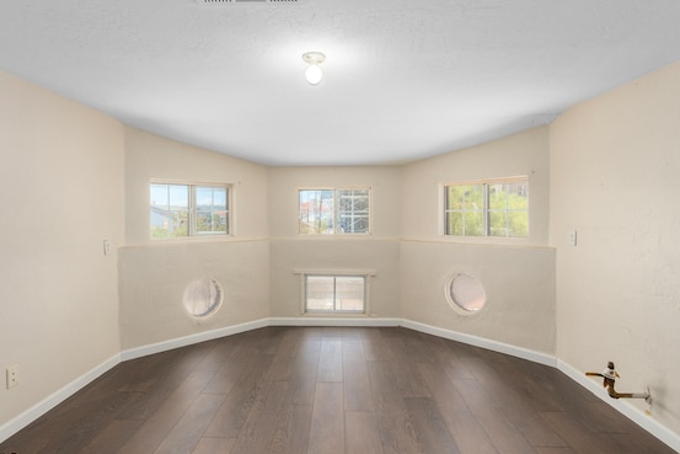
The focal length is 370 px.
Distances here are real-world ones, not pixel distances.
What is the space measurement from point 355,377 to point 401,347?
91 cm

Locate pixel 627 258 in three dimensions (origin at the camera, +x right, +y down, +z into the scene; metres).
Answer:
(1.92, 0.21, 2.54)

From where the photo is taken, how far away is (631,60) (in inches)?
82.5

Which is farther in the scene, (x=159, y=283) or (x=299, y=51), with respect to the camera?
(x=159, y=283)

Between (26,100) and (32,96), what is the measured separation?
0.20ft

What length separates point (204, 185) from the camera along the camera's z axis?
164 inches

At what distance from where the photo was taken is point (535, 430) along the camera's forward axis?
2377 millimetres

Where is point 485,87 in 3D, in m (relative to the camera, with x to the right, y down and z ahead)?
(0.93, -0.90, 2.40)

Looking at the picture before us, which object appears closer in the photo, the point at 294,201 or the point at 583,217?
the point at 583,217

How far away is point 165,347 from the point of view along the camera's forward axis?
3.64 m

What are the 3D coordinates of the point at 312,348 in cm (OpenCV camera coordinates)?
(-29, 125, 380)

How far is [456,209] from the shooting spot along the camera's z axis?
4.33 meters

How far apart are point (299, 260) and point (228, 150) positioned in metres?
1.60

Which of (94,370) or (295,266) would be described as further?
(295,266)

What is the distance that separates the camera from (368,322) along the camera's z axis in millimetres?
4656

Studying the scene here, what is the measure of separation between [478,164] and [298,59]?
264cm

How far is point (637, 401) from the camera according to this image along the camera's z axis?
2.47 metres

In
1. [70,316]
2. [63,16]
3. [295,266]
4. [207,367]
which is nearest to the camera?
[63,16]

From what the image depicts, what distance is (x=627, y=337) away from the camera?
2547 millimetres

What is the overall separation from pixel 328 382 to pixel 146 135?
2.84 metres

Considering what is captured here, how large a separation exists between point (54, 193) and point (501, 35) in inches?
116

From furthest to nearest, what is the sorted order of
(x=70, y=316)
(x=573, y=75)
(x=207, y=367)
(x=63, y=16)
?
(x=207, y=367) → (x=70, y=316) → (x=573, y=75) → (x=63, y=16)

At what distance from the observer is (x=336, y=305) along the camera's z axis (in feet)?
15.8
